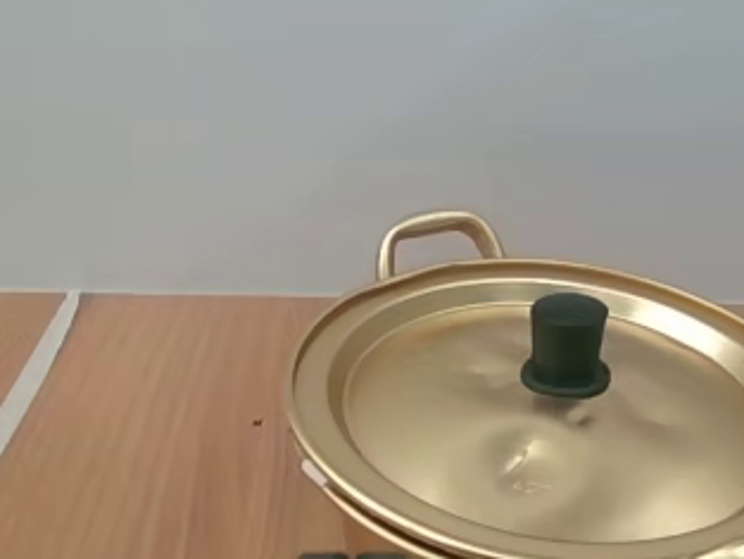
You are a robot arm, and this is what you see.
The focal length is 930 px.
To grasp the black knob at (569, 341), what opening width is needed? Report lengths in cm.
2.1 cm

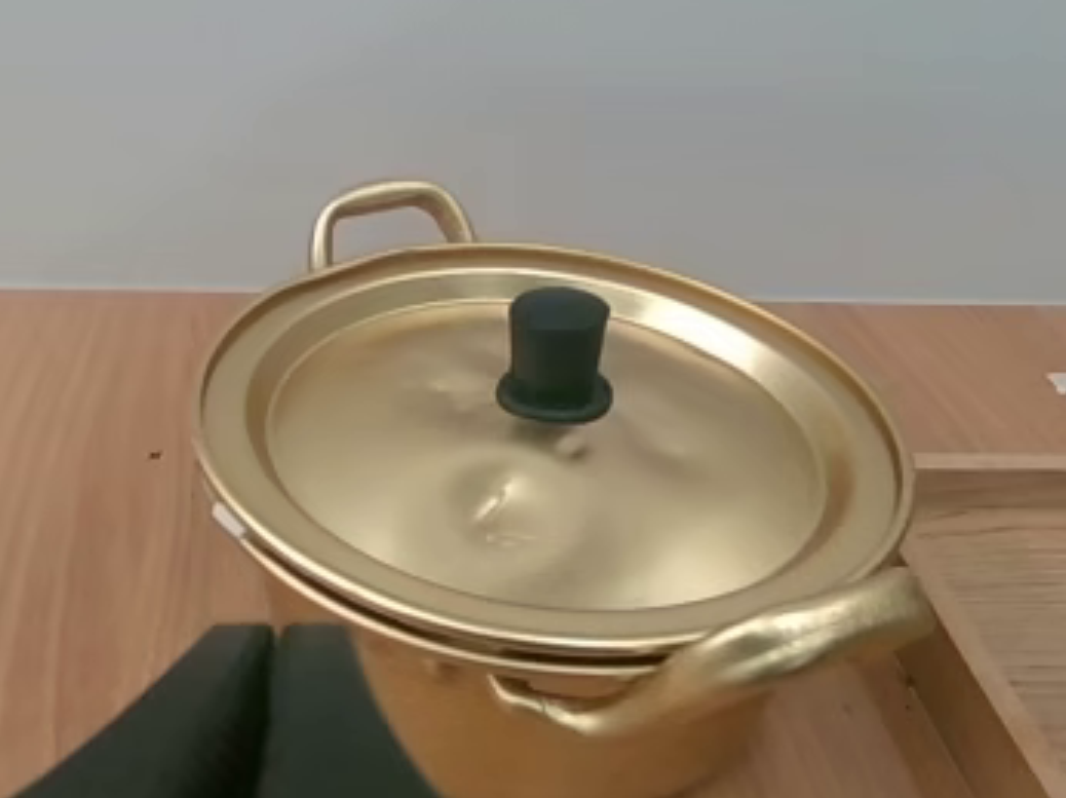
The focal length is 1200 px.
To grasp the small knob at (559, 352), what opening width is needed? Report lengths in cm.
2.1 cm

